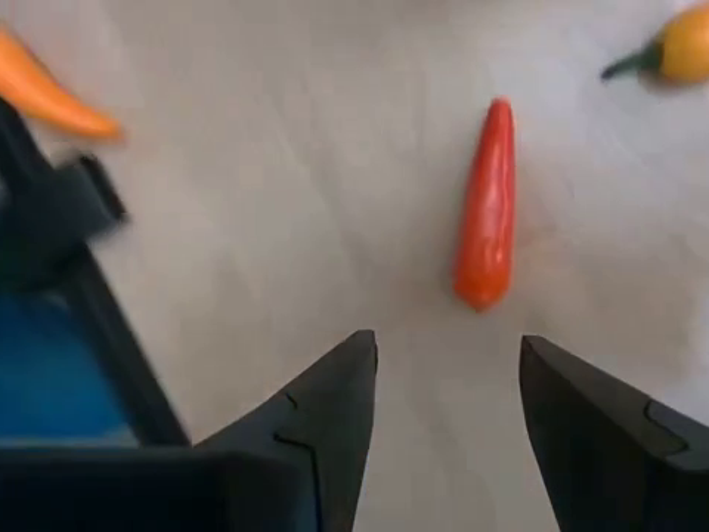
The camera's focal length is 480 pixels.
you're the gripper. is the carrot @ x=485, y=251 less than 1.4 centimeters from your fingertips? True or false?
false
